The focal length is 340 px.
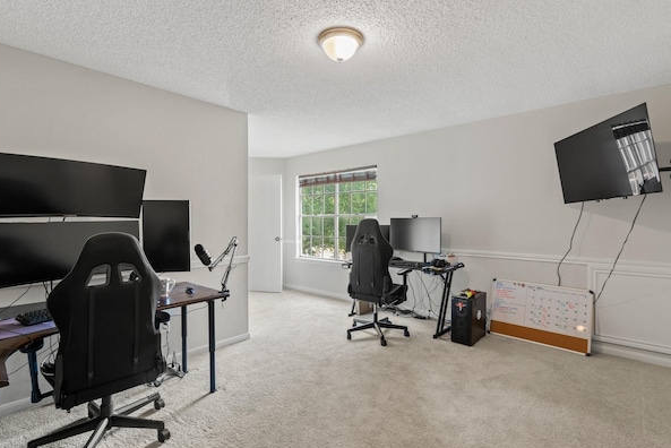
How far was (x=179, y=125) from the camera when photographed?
3.22m

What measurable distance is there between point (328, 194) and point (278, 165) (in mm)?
1234

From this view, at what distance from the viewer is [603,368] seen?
2861 mm

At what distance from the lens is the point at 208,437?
6.77 feet

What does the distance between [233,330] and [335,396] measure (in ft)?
5.15

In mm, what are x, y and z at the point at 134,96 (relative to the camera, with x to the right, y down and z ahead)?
(-1719, -1089, 2929)

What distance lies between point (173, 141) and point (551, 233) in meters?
3.90

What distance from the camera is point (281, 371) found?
9.57 feet

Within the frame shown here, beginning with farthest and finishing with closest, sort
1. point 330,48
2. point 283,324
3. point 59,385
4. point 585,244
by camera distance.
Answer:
point 283,324
point 585,244
point 330,48
point 59,385

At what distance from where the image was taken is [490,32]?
81.9 inches

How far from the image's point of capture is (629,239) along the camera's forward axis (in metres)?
3.05

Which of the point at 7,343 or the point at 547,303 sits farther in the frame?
the point at 547,303

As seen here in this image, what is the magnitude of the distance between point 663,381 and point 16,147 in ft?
16.9

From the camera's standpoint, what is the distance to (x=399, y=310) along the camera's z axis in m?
4.66

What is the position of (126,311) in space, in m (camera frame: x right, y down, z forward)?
(-1.09, 0.46, 1.79)

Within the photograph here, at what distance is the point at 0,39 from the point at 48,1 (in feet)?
2.49

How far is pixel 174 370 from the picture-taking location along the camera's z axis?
2867 mm

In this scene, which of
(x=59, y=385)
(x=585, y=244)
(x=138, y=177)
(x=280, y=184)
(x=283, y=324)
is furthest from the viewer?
(x=280, y=184)

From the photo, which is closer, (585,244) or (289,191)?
(585,244)

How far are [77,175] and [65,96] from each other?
668 mm

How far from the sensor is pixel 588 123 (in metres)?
3.24

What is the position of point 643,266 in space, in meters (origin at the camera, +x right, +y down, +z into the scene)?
(2.79, 0.38, 2.97)

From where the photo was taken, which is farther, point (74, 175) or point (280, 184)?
point (280, 184)
